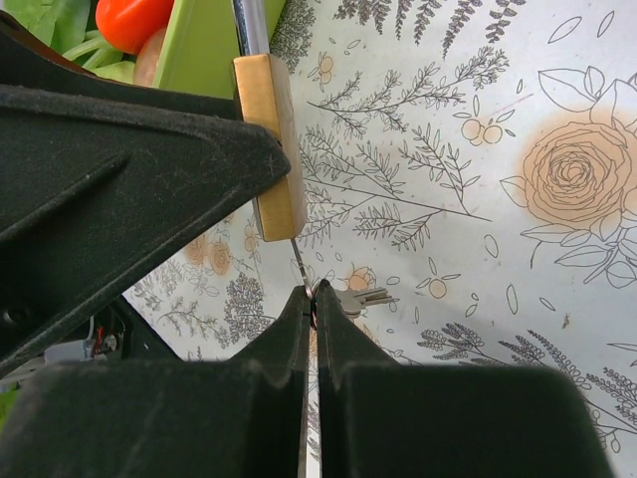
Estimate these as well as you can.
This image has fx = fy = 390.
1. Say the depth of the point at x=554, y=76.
15.6 cm.
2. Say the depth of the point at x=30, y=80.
9.7 cm.
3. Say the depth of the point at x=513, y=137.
16.8 cm.
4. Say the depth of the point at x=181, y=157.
8.8 cm.
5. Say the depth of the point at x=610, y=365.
14.6 cm.
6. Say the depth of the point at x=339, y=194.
23.4 cm.
